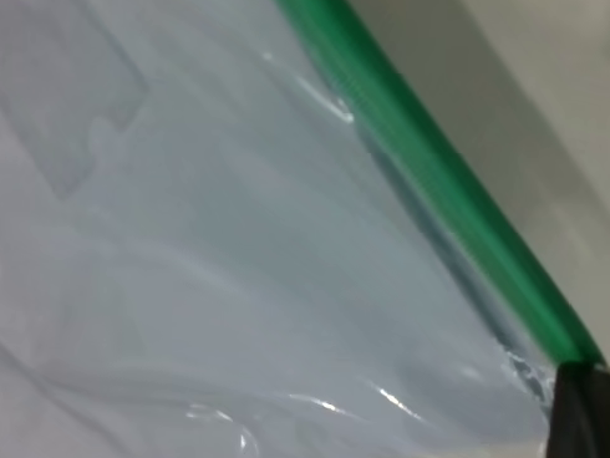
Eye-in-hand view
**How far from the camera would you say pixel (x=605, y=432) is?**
around 10.5cm

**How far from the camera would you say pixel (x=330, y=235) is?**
around 21.8cm

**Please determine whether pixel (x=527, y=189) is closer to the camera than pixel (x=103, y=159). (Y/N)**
Y

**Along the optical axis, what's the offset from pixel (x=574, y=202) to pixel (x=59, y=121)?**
around 4.1cm

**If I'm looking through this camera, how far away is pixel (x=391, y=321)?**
around 21.9cm

